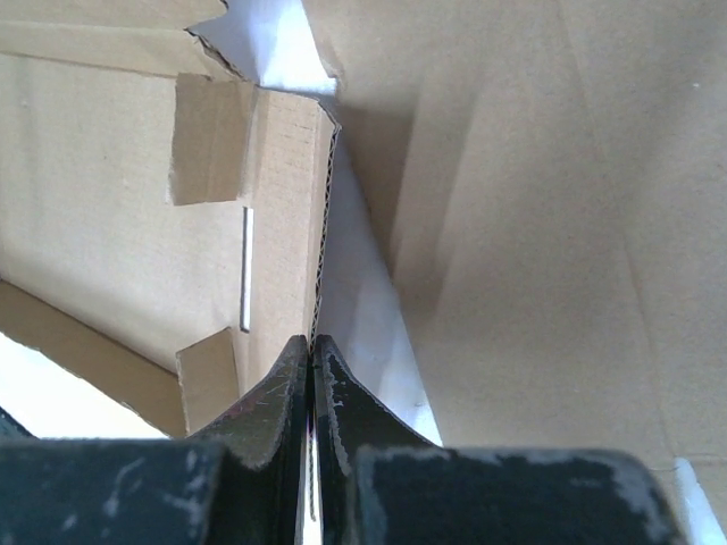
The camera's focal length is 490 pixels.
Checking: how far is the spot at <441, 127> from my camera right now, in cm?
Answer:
12.9 cm
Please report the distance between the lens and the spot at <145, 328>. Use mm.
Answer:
218 mm
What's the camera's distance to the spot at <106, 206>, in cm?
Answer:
20.6 cm
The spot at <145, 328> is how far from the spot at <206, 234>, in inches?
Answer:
2.7 in
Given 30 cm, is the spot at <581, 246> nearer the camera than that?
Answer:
yes
